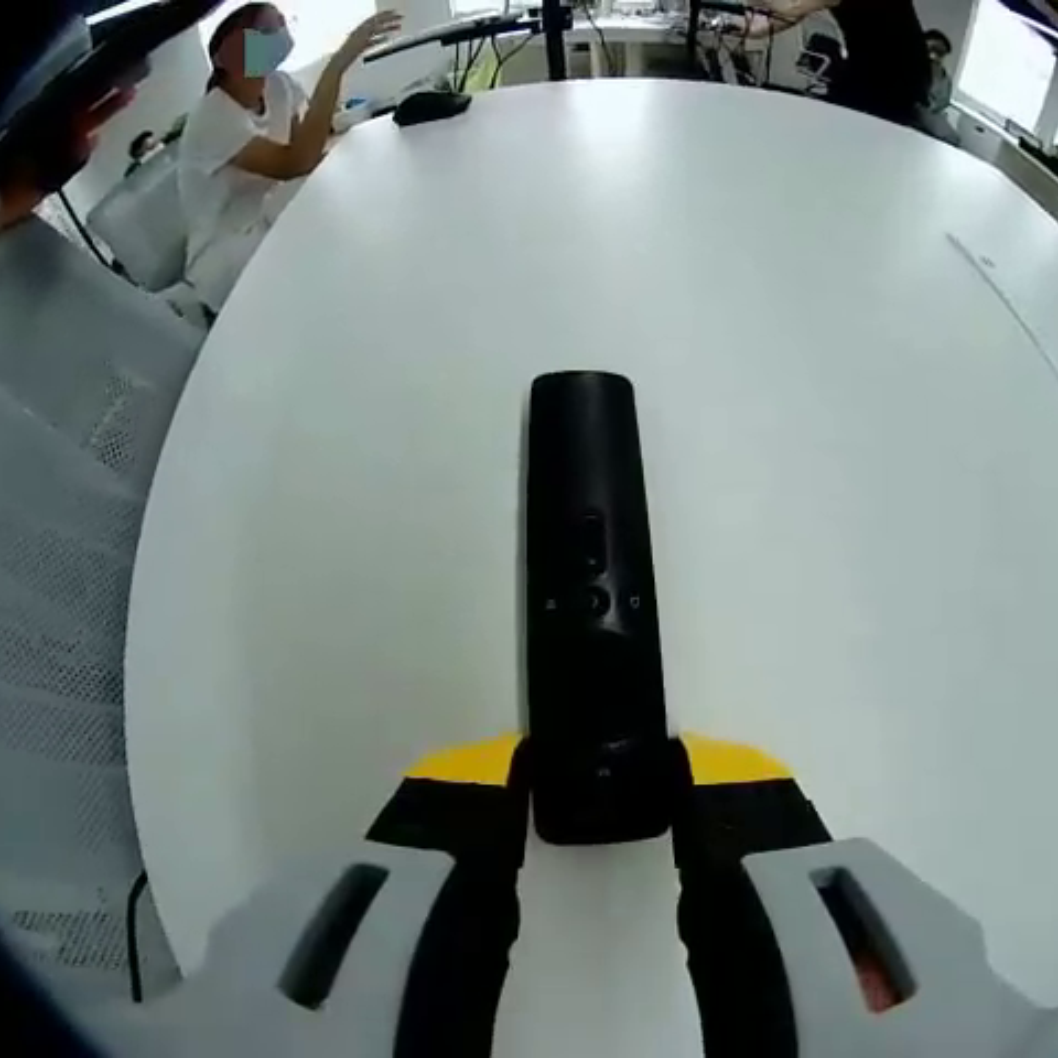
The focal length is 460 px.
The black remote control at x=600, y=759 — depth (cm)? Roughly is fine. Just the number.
11
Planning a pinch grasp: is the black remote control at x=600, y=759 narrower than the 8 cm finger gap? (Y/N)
Y.
